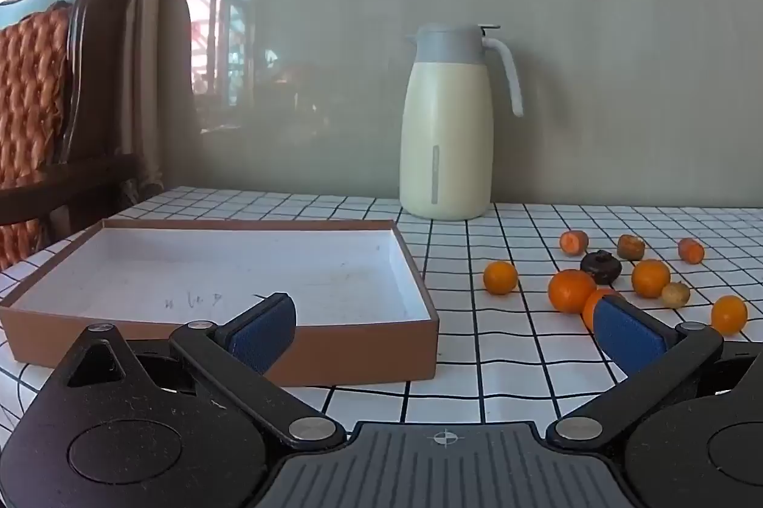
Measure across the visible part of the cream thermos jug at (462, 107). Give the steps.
Real span ≈ 27.2 cm
Endpoints: (452, 220), (471, 24)
Apparent span = √((471 − 452)² + (220 − 24)²) = 197 px
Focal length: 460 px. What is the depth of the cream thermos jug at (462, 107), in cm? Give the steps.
Depth = focal length × real span ÷ apparent span = 460 × 27.2 ÷ 197 = 63.5 cm
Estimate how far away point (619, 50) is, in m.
0.71
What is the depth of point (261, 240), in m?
0.44
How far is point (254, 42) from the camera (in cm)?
72.5
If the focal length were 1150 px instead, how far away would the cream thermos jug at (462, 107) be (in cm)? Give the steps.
Depth = focal length × real span ÷ apparent span = 1150 × 27.2 ÷ 197 = 158.8 cm
